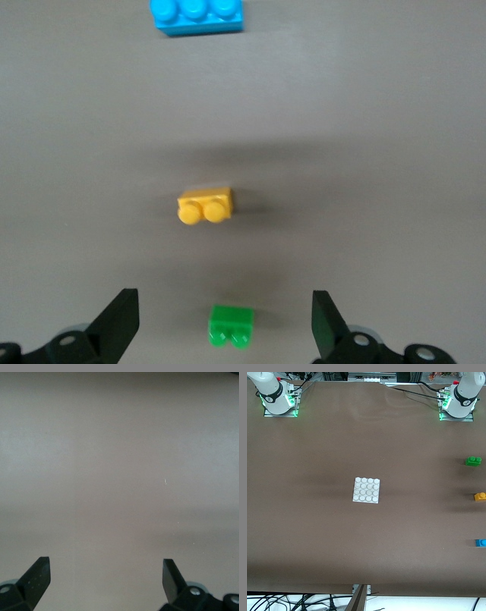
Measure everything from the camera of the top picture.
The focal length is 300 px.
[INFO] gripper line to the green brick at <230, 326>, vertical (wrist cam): down: 16cm
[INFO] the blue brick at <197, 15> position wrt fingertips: left: 4cm, up: 22cm, forward: 15cm
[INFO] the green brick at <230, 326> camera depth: 42cm
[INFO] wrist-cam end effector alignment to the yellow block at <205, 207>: left: 4cm, up: 2cm
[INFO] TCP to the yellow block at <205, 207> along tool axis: 20cm
